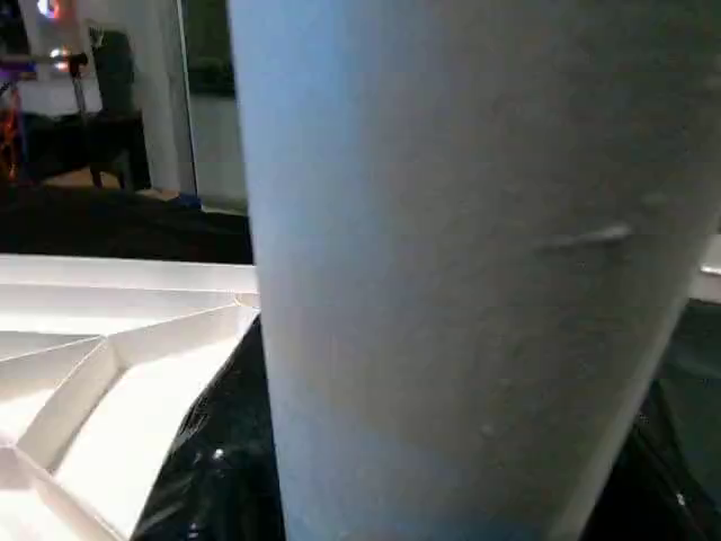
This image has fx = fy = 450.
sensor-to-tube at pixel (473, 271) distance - 4.5 centimeters
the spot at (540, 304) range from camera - 4.7 centimeters
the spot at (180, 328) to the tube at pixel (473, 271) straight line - 33.4 centimeters
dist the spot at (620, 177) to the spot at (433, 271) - 2.0 centimeters
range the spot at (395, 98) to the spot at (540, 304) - 2.6 centimeters
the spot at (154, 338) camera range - 33.0 centimeters
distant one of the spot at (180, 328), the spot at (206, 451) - the spot at (180, 328)
